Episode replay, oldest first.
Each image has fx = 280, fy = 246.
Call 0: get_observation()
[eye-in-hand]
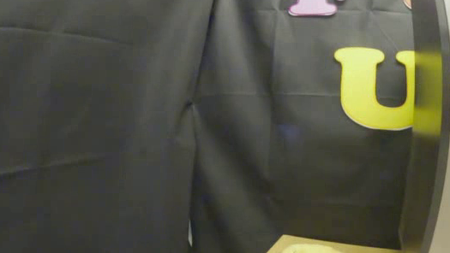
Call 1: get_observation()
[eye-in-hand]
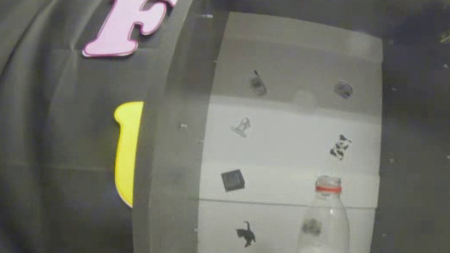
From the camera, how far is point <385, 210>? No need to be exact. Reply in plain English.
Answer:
Looking through the camera, point <385, 210> is about 435 millimetres away.
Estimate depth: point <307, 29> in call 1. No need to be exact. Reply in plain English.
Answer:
The depth of point <307, 29> in call 1 is 589 millimetres.
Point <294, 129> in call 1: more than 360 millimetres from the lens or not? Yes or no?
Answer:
Yes.
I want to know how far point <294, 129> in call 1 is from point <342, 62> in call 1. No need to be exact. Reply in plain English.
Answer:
The distance of point <294, 129> in call 1 from point <342, 62> in call 1 is about 220 millimetres.
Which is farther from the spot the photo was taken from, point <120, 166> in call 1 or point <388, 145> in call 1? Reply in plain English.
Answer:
Of point <120, 166> in call 1 and point <388, 145> in call 1, the one sitting further away is point <120, 166> in call 1.
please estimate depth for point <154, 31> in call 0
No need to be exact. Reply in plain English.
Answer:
Point <154, 31> in call 0 has a depth from the camera of 941 millimetres.
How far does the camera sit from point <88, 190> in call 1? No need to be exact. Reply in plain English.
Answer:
Point <88, 190> in call 1 has a depth from the camera of 659 millimetres.
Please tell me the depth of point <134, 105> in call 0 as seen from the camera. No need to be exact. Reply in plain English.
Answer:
The range from the camera to point <134, 105> in call 0 is 912 millimetres.
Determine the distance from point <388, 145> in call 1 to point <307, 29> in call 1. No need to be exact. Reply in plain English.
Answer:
The estimated distance from point <307, 29> in call 1 to point <388, 145> in call 1 is 353 millimetres.
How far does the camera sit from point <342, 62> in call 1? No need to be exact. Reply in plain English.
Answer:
The depth at point <342, 62> in call 1 is 569 millimetres.
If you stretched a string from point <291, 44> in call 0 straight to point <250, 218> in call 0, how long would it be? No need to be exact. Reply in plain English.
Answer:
The direct distance between point <291, 44> in call 0 and point <250, 218> in call 0 works out to 750 millimetres.
